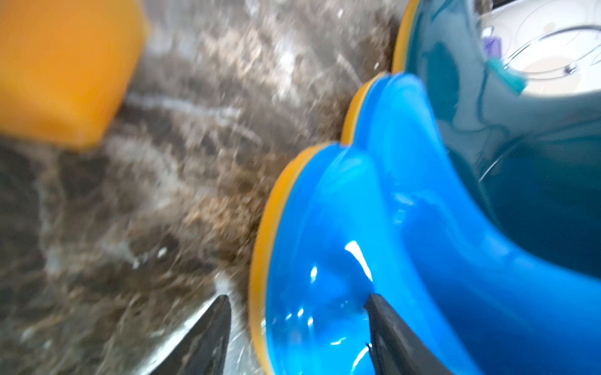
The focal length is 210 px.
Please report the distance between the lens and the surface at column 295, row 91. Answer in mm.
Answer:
128
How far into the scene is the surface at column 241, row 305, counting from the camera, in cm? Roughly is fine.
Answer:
11
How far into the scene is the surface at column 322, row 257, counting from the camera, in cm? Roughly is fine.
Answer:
9
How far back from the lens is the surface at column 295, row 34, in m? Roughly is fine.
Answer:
0.12
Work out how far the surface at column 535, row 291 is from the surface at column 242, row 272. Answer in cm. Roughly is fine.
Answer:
16
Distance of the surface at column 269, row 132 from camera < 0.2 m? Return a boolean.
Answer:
True
